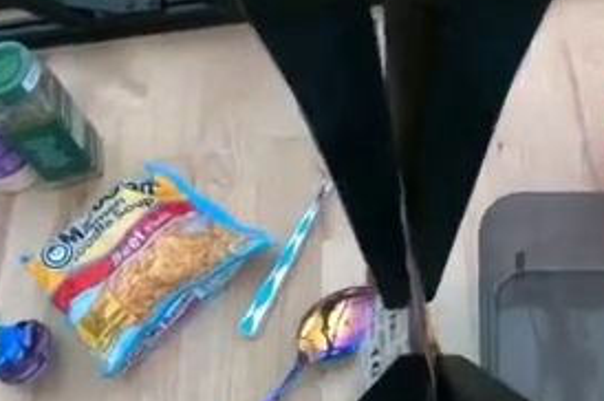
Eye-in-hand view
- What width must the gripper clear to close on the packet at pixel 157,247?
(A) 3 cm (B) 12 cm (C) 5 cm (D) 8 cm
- B
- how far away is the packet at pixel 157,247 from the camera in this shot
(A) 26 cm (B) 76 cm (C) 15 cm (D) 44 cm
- D
